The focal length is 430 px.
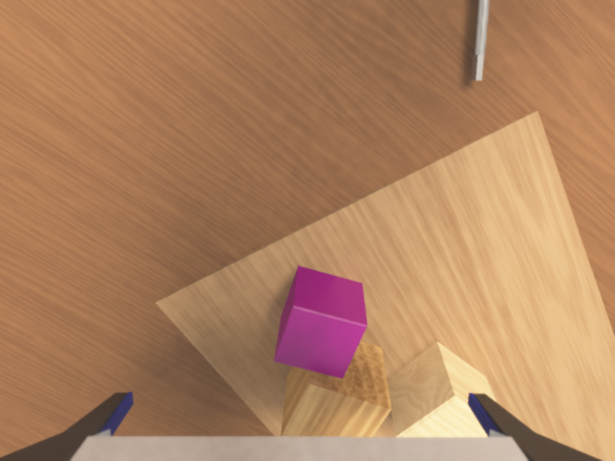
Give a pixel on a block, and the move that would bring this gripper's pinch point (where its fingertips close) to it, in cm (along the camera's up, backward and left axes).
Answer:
[321,323], offset (1.2, -5.8, -0.8)

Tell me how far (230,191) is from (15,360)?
18.7 cm

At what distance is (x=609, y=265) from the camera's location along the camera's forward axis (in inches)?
8.64

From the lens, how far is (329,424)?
217 mm

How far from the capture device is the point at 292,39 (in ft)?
0.58

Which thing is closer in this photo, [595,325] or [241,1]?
[241,1]

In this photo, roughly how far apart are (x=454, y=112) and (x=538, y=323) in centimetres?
13.0

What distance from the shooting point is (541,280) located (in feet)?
0.73

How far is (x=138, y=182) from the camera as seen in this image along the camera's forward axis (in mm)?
210

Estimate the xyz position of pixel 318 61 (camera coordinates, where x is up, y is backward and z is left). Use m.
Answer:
(0.072, -0.181, -0.005)

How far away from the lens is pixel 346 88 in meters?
0.19

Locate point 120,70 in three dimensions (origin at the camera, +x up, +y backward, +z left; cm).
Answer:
(7.0, -18.6, 8.2)

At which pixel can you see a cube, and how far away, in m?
[338, 399], 0.208 m

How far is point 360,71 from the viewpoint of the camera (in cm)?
18.2

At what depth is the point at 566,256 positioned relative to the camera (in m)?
0.22

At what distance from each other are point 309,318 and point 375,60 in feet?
0.38

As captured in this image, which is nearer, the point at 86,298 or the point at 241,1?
the point at 241,1
